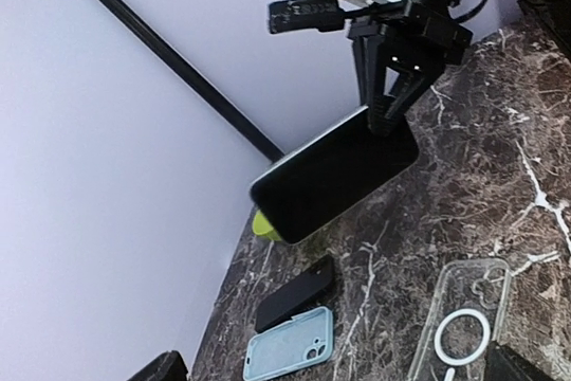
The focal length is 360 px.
[request] how far do I still have to push forward to be even with the phone near [320, 180]
Give it in millimetres.
[reply] about 198 mm
[request] How far is the phone near [320, 180] laterally from where the fingertips are in millimetres?
[reply] 9 mm to the left
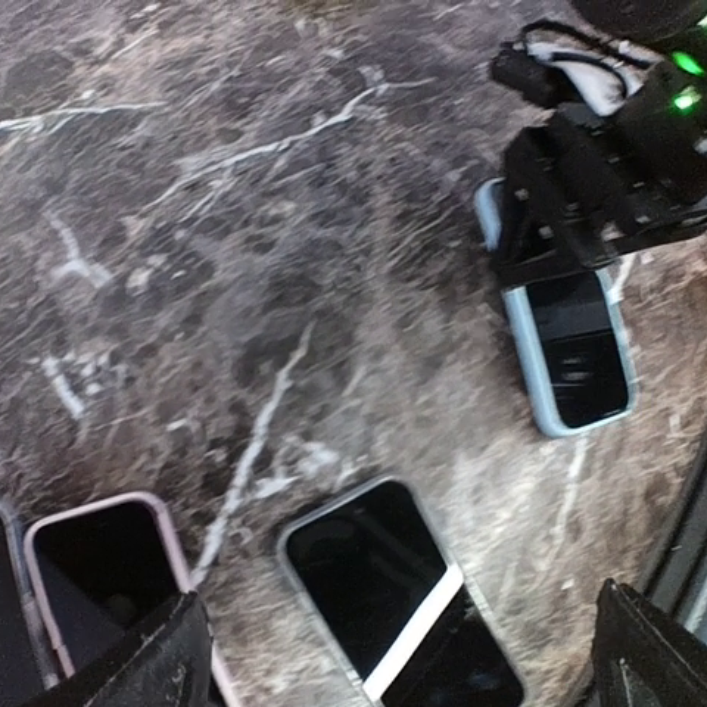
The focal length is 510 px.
[request] how far do I still have to push forward to be even with the dark phone near [2, 676]
Give it in millimetres.
[reply] about 18 mm
[request] How far is the dark phone near [2, 676] laterally from where the fingertips are in millimetres?
[reply] 191 mm to the left
